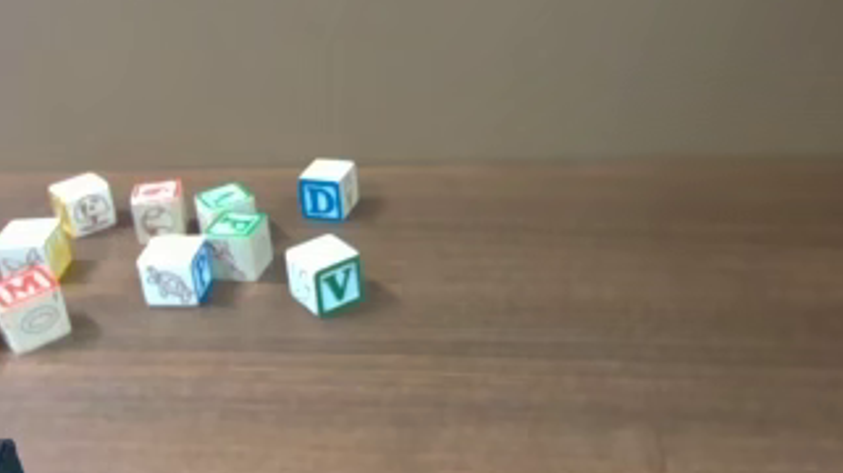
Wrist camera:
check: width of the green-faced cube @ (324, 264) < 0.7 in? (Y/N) N.
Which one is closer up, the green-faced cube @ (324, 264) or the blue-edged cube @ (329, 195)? green-faced cube
